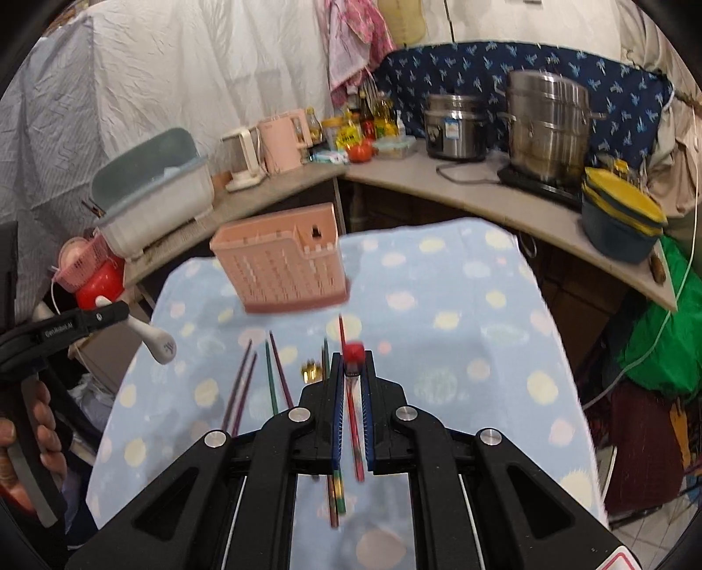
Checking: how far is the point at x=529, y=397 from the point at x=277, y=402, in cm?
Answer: approx. 31.3 centimetres
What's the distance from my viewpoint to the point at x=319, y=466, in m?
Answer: approx. 0.064 metres
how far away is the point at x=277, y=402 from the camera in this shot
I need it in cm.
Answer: approx. 32.3 centimetres
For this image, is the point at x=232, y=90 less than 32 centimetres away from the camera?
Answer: no
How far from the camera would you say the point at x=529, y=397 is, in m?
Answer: approx. 0.254 metres
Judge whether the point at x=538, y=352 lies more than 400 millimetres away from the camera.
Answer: no
